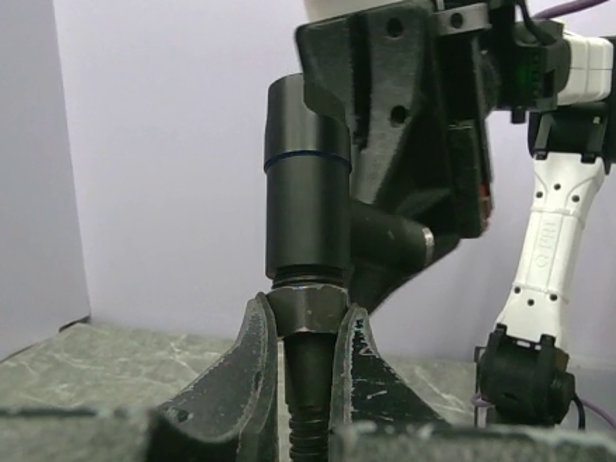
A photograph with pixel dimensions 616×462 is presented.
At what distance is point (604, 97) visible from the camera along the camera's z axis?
1.657ft

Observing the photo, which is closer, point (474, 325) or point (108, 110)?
point (474, 325)

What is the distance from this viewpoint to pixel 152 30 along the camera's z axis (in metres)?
0.90

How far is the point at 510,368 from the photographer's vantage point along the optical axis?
511mm

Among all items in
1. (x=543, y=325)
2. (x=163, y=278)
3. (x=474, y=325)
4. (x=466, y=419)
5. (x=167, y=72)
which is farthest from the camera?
(x=163, y=278)

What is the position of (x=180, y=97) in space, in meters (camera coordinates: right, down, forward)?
(-0.204, -0.214, 0.907)

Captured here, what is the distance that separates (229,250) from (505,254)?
1.472ft

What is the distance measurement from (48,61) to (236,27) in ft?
1.08

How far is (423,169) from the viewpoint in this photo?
0.23m

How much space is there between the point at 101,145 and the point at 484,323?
70.8 centimetres

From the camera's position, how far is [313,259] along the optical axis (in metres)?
0.14

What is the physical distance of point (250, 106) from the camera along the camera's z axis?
0.88 meters

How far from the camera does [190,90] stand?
0.90 meters

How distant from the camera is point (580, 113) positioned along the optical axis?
524 millimetres

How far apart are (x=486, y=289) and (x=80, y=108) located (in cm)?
74.0

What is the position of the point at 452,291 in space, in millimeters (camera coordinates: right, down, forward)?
(227, 95, 848)

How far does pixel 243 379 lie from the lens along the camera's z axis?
0.09 meters

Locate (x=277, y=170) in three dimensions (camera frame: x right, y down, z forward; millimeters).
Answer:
(-8, -17, 154)

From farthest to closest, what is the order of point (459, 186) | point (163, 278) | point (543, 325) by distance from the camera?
point (163, 278) → point (543, 325) → point (459, 186)

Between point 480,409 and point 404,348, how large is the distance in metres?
0.22

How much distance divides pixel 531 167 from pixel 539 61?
493 millimetres

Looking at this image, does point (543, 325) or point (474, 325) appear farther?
point (474, 325)

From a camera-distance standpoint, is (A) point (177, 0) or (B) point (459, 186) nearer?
(B) point (459, 186)
